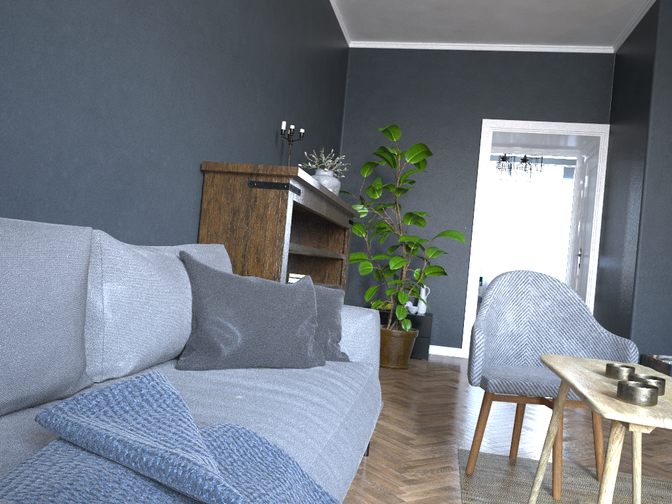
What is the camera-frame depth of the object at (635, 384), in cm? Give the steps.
Edges: (605, 374), (664, 389)
True size parallel to the image plane ≈ 13.3 cm
Apparent size = √((664 − 605)² + (389 − 374)²) = 61 px
Focal length ≈ 580 px
Distance from the camera = focal length × true size ÷ apparent size = 580 × 13.3 ÷ 61 = 126.5 cm
